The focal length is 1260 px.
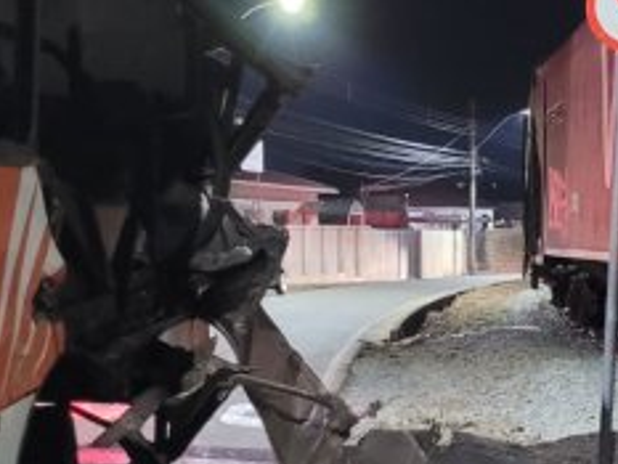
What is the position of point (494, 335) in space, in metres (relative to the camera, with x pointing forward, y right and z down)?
(17.77, 2.64, 1.47)

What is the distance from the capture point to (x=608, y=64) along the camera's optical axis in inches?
525

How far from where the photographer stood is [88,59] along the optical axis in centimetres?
469

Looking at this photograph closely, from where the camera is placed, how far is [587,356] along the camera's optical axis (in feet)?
47.4

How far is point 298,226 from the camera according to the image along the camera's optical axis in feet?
138

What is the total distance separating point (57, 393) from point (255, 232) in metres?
2.40

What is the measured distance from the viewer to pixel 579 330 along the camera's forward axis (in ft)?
59.8

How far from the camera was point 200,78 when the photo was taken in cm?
589

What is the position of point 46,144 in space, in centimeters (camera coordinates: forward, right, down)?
(419, -81, -28)

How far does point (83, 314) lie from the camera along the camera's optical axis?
173 inches

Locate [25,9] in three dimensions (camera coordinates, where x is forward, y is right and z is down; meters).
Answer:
(3.71, -0.78, -0.62)

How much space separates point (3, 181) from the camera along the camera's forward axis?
345cm

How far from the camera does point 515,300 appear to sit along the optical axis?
90.0 ft
